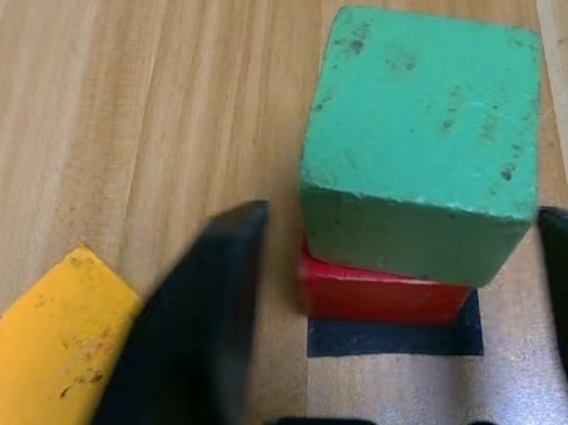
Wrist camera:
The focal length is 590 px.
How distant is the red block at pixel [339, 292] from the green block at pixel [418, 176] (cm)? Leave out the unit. 5.7
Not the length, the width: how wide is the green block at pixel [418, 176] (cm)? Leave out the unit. 3.7
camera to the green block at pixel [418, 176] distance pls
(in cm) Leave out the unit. 9.2
